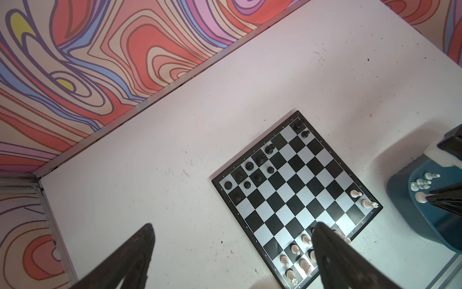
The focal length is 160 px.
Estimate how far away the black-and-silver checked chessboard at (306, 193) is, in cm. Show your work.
Real span ≈ 27.8 cm
Edges: (250, 240), (344, 163)
Apparent span = √((344 - 250)² + (240 - 163)²) = 122 px
Distance = focal length × real span / apparent span = 160 × 27.8 / 122 = 36.5 cm
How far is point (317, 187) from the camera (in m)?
0.38
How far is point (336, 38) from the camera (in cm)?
49.8
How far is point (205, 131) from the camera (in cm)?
43.2
